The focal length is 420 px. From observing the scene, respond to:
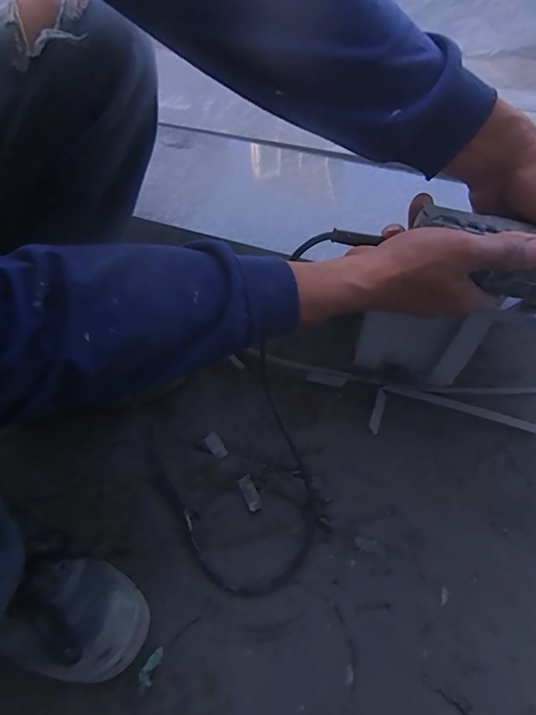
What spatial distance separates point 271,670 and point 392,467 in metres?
0.269

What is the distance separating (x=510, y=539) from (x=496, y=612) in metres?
0.084

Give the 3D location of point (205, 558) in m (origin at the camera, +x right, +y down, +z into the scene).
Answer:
(-0.074, 0.238, 0.493)

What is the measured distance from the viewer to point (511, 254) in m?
0.306

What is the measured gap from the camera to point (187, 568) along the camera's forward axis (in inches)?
19.44

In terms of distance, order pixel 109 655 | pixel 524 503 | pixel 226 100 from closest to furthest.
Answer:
1. pixel 109 655
2. pixel 524 503
3. pixel 226 100

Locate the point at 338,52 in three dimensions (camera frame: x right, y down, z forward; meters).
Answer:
(0.045, -0.198, 0.270)

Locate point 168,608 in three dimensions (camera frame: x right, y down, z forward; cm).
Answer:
(-11.1, 28.1, 46.8)

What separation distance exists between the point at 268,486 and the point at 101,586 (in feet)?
0.714

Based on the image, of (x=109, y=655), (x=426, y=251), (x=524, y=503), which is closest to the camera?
(x=426, y=251)

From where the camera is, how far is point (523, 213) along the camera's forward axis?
340mm

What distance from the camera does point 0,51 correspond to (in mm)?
336

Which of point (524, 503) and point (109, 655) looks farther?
point (524, 503)

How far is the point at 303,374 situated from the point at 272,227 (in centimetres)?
21.7

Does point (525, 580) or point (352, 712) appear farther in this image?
point (525, 580)

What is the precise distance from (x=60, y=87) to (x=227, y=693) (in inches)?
23.23

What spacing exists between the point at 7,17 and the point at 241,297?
0.299 meters

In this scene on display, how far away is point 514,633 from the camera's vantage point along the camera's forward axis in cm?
44.3

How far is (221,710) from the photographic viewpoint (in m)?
0.415

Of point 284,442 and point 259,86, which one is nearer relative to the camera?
point 259,86

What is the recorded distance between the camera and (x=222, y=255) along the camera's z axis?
0.987 ft

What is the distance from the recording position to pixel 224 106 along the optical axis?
27.15 inches

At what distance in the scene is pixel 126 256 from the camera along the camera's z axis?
0.288 metres
